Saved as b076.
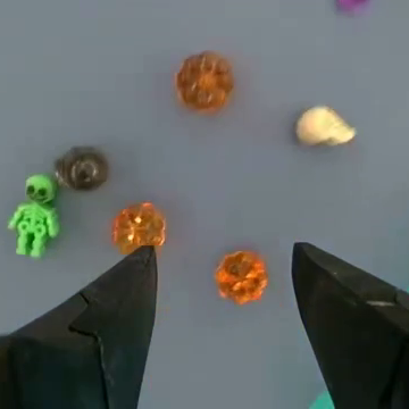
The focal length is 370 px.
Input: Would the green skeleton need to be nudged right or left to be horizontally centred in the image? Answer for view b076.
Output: right
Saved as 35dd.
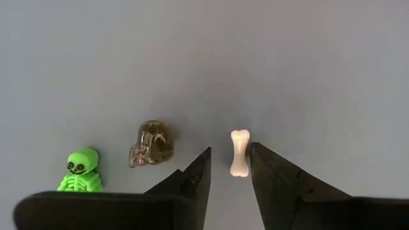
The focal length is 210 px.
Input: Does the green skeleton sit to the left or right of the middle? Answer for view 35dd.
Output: left
